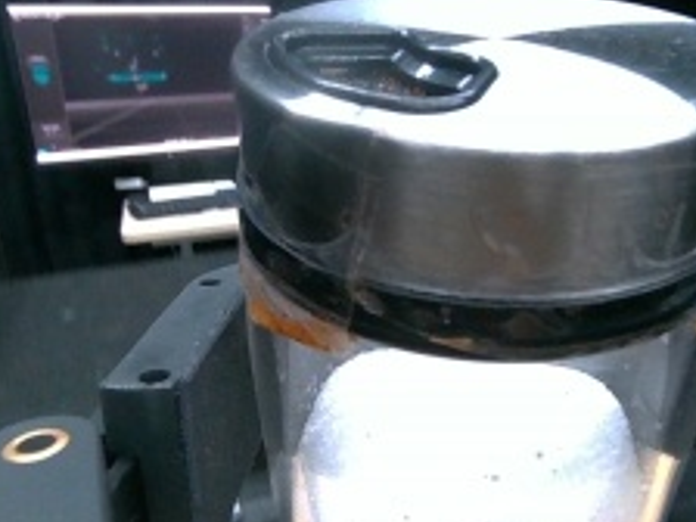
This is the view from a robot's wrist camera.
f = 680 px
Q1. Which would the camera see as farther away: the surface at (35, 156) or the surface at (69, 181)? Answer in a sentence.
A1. The farther one is the surface at (69, 181).

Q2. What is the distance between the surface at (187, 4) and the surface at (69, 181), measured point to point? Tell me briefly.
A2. Just about 0.64 meters.

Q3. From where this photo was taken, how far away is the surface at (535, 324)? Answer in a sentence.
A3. It's roughly 0.06 meters from the lens.

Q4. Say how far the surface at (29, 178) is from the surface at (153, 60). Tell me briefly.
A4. Approximately 0.54 meters.

